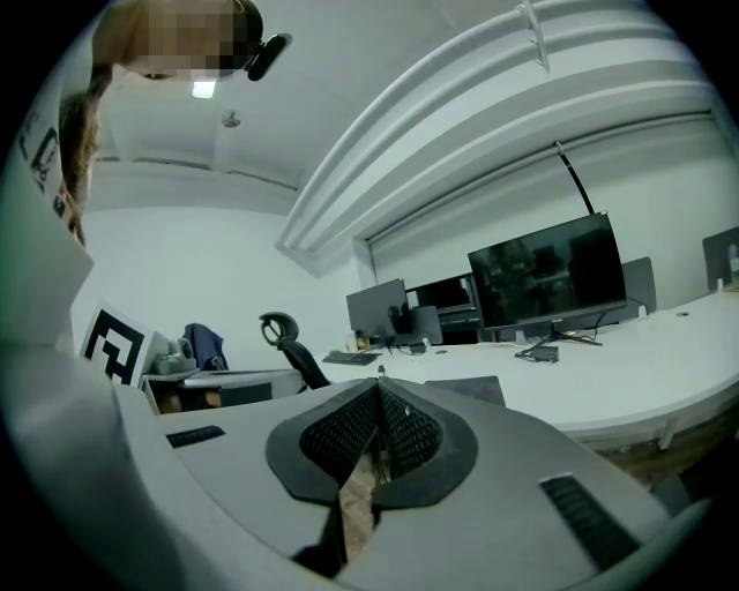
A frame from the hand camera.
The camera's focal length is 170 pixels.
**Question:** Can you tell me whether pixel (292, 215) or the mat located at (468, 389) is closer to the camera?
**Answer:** Out of pixel (292, 215) and the mat located at (468, 389), closest to the camera is the mat located at (468, 389).

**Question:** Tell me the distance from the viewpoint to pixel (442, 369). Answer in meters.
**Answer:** Measured from the camera, pixel (442, 369) is 0.662 meters away.

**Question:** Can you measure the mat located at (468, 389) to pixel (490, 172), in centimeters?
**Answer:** The mat located at (468, 389) and pixel (490, 172) sit about 124.5 centimeters from each other.

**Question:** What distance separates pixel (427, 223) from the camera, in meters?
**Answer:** The range from the camera to pixel (427, 223) is 1.275 meters.

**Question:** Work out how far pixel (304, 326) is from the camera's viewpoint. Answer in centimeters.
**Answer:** Pixel (304, 326) appears at a camera distance of 191.1 centimeters.

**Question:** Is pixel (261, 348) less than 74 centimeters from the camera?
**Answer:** nope

